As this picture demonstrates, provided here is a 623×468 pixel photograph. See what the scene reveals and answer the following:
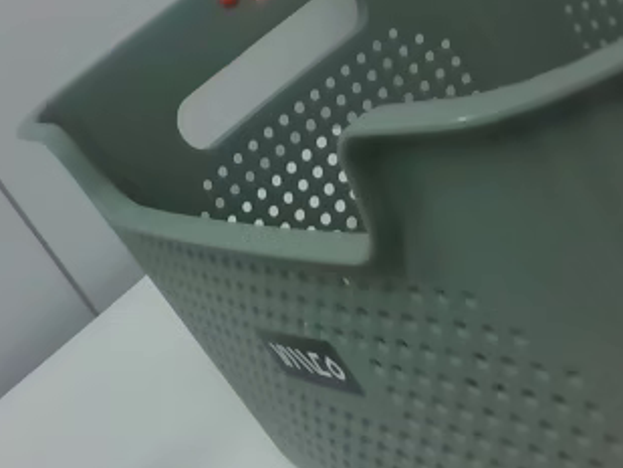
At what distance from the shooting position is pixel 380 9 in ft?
1.912

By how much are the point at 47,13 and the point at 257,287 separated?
55.4 centimetres

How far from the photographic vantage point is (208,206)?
0.558 m

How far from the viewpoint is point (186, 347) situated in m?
0.737

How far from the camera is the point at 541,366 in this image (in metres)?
0.285

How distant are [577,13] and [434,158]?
0.341 m

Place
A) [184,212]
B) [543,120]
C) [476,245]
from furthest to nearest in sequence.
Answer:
[184,212], [476,245], [543,120]

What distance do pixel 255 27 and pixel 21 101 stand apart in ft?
1.177

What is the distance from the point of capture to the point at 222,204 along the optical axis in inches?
22.10

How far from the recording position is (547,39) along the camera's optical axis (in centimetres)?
58.7

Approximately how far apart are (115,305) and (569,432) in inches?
24.10

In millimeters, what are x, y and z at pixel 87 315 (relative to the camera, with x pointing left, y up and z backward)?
(169, -62, -914)

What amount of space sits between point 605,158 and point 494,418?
0.110m

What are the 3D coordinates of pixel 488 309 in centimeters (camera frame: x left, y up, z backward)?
(-4.1, -1.7, -28.3)

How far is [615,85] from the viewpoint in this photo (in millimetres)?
216

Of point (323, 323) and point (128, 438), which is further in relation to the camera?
point (128, 438)

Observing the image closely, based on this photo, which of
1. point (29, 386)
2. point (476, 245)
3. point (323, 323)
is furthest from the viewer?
point (29, 386)

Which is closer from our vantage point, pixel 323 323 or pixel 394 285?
pixel 394 285

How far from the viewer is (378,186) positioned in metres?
0.272

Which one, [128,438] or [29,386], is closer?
[128,438]

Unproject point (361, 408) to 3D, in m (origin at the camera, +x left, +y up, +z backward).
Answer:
(-0.016, -0.055, -0.385)

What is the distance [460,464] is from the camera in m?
0.355
